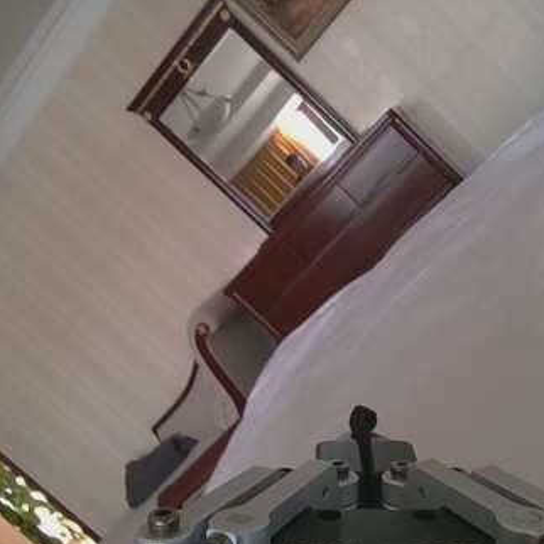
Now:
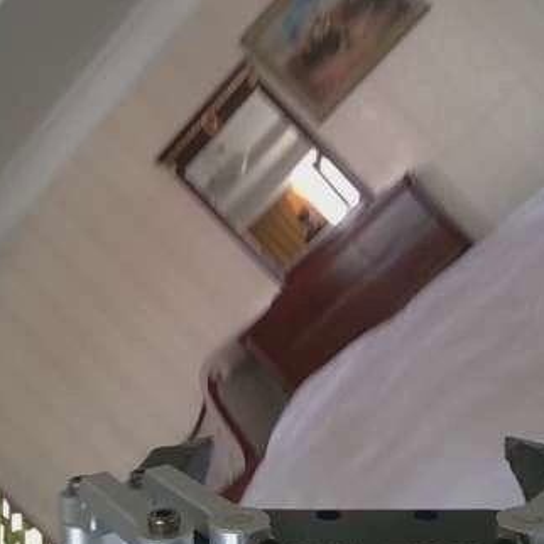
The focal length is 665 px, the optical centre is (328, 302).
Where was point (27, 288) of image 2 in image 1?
[8, 248]
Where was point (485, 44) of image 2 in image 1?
out of view
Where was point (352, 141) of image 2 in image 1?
[332, 77]
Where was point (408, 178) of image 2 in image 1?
[392, 114]
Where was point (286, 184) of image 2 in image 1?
[273, 126]
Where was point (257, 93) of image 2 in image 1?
[231, 31]
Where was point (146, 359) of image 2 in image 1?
[135, 314]
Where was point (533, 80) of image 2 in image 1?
[521, 1]
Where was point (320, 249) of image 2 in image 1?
[305, 193]
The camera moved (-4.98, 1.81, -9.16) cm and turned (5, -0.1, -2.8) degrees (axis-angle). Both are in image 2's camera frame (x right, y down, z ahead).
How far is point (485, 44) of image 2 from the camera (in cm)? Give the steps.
Match in image 1: out of view, so can't triangulate
Depth by eye ~ 324.8 cm
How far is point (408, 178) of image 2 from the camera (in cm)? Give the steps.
Match in image 1: (392, 114)
Lens distortion: small
Corrected for the turn = (392, 114) rotated by (-5, 0.1, 2.8) degrees = (399, 179)
Disparity in x = 399 - 408 = -9 px, too small to triangulate
Depth by eye ~ 298.5 cm
